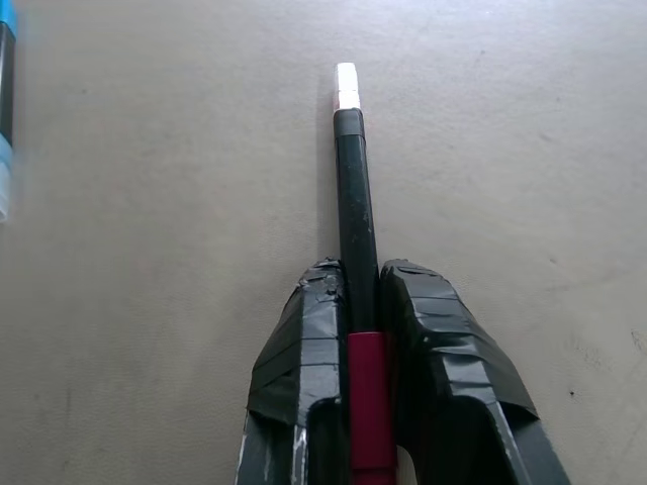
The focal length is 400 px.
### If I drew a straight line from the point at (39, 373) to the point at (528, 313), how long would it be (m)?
Looks like 0.120 metres.

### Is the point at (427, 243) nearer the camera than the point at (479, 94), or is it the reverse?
The point at (427, 243), by the look of it.

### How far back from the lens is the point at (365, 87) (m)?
Around 0.134 metres.

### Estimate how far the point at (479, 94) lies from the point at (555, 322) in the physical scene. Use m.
I'd say 0.078 metres.

